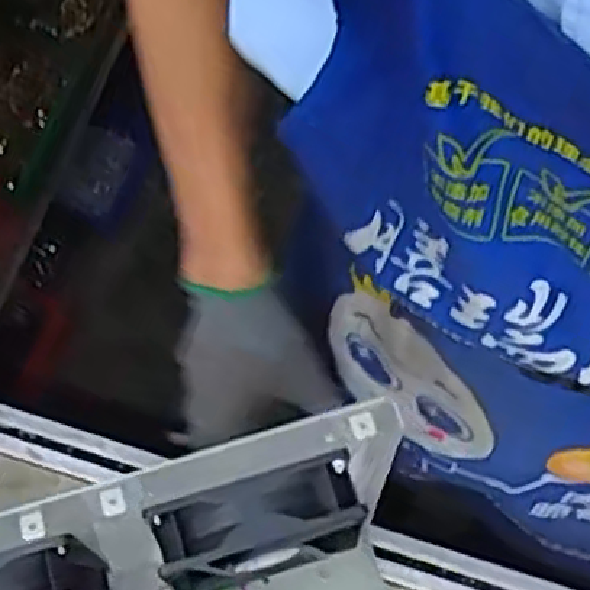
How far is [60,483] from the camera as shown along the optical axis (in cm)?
74.9

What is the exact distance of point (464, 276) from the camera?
418mm

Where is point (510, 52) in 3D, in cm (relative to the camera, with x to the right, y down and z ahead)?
(6.7, -7.4, 30.0)

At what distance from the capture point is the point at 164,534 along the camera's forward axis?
1.644 feet

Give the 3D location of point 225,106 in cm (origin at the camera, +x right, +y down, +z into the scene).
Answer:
(-4.1, -10.9, 55.8)

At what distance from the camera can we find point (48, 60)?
133.5 centimetres

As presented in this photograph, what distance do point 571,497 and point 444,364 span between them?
0.581 ft

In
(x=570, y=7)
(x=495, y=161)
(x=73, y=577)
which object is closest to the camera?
(x=570, y=7)

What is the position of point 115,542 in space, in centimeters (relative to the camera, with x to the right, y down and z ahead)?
(-13.3, 18.4, 66.3)

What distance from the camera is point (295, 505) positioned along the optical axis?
49.7 cm

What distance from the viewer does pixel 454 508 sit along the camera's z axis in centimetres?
103.0

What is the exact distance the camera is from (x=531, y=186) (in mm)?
370

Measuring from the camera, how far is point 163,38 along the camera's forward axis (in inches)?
21.29

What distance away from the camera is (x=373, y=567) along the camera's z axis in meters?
0.702

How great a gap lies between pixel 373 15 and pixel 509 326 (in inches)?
5.90

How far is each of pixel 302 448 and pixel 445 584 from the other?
0.266m

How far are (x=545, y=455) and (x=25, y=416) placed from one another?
43.5cm

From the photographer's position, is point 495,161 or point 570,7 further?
point 495,161

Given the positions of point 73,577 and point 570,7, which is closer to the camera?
point 570,7

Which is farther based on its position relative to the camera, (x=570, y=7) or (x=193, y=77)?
(x=193, y=77)

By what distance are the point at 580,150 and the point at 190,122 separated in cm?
28.3

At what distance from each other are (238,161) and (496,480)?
0.286 metres

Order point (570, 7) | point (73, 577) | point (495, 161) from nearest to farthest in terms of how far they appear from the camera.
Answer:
1. point (570, 7)
2. point (495, 161)
3. point (73, 577)
